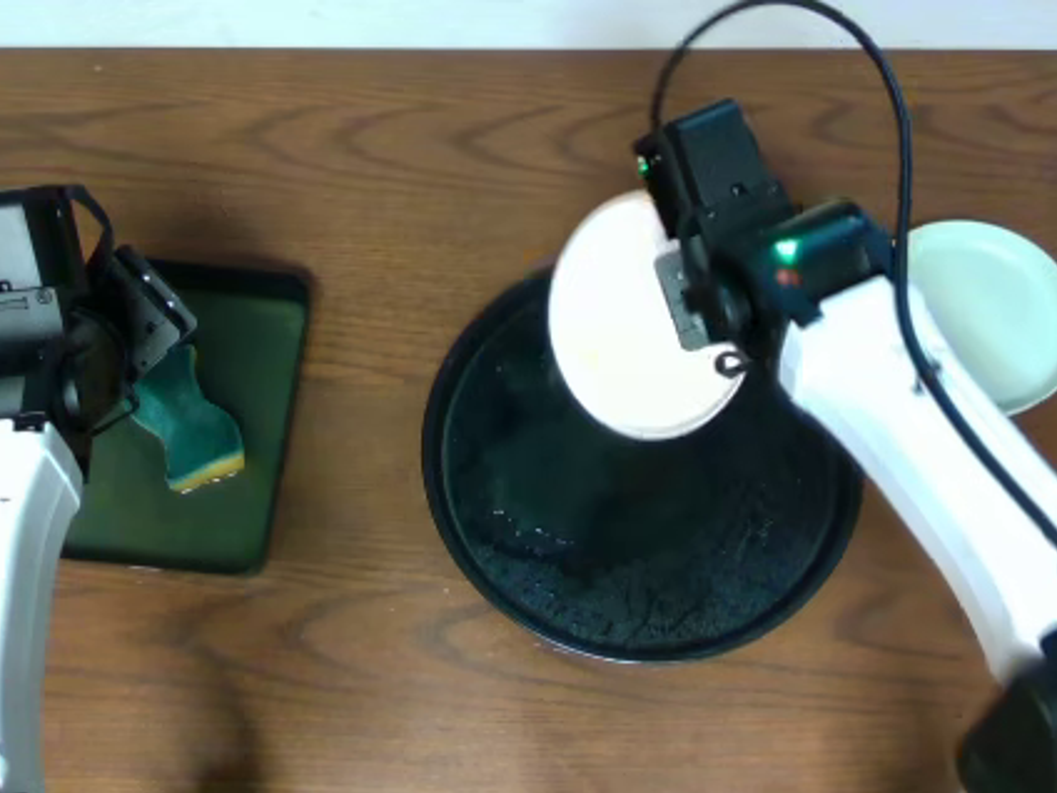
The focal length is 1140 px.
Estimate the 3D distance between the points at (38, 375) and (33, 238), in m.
0.090
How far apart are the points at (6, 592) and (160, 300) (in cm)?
29.8
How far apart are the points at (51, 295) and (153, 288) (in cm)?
14.7
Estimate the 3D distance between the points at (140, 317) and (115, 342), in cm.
4.4
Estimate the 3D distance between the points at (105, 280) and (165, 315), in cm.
4.1
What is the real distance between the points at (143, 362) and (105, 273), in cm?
5.9
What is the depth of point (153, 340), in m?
0.707
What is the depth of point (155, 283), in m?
0.718
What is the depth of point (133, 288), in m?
0.698
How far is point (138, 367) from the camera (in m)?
0.710
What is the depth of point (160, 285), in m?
0.718
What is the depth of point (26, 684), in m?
0.468
